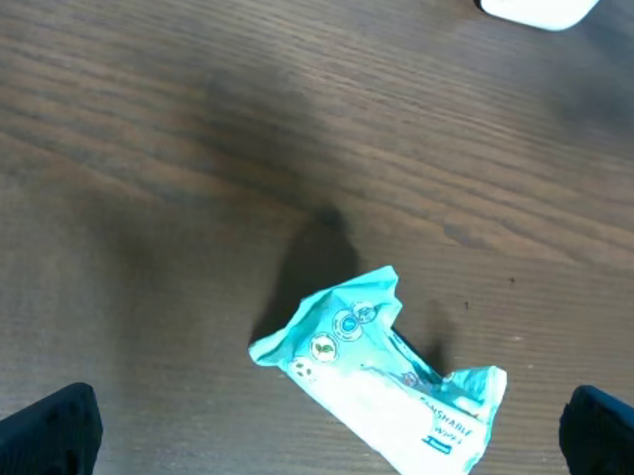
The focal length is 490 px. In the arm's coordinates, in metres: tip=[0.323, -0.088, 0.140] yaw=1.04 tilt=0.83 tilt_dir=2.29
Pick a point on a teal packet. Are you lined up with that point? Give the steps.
Teal packet: pixel (419, 413)
Going straight down, the gripper lands at: (222, 406)
Offset right in the picture ≈ 0.078 m
Offset up in the picture ≈ -0.002 m
Picture right, in the arm's axes = (cos(yaw), sin(yaw)) = (cos(1.04), sin(1.04)) = (0.506, 0.862)
Picture up, in the arm's axes = (-sin(yaw), cos(yaw)) = (-0.862, 0.506)
Move = offset right × picture right + offset up × picture up = 0.078 × (0.506, 0.862) + (-0.002) × (-0.862, 0.506) = (0.041, 0.066) m
Target = tip + move = (0.323, -0.088) + (0.041, 0.066) = (0.364, -0.022) m
Length of the move = √(0.041² + 0.066²) = 0.078 m
Lined up (within 0.02 m)? 0.078 ≥ 0.02, so no
